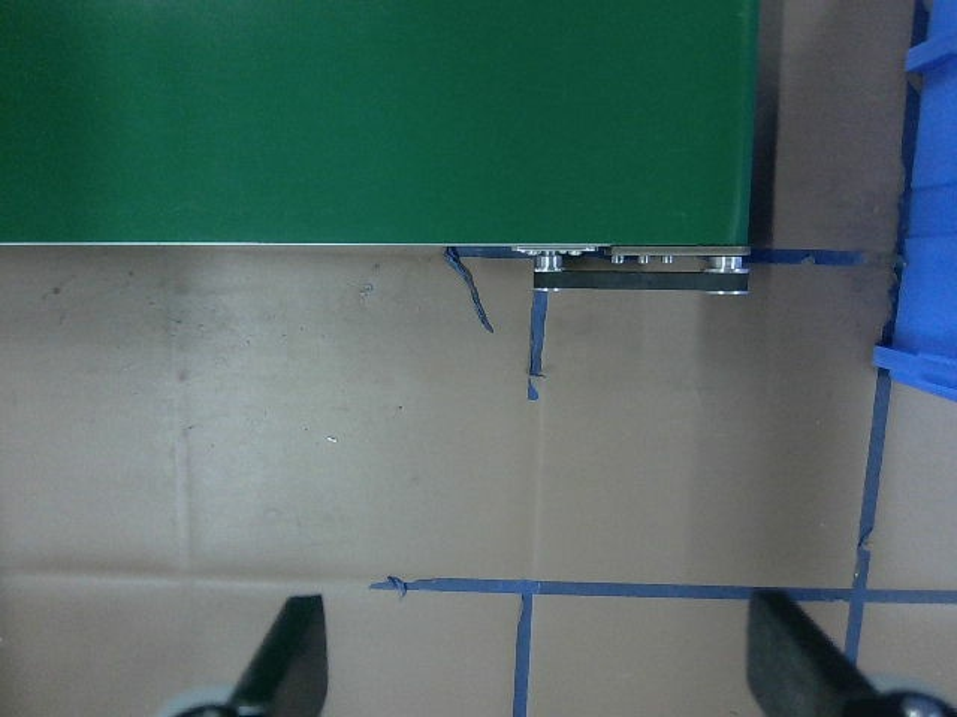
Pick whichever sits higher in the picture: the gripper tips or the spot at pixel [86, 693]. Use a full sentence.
In the picture, the gripper tips appear higher than the spot at pixel [86, 693].
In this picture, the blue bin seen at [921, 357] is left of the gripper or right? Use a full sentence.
To center on the blue bin seen at [921, 357], the arm must translate right.
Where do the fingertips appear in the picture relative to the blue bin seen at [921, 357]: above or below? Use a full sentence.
In the picture, the fingertips are below the blue bin seen at [921, 357].
